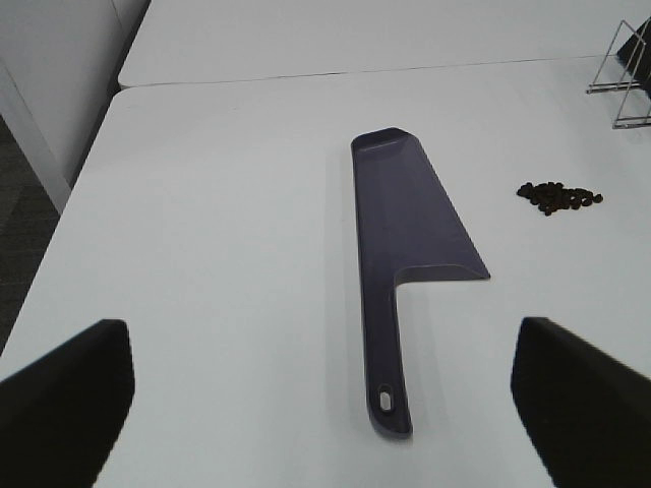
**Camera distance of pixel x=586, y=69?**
The distance from the camera to pixel x=586, y=69 is 0.661 m.

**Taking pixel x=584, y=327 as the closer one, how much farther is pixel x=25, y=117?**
From the viewpoint, pixel x=25, y=117 is farther than pixel x=584, y=327 by approximately 0.126 m.

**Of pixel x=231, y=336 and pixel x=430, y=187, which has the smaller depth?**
Pixel x=231, y=336 and pixel x=430, y=187 differ in depth, and the closer of them is pixel x=231, y=336.

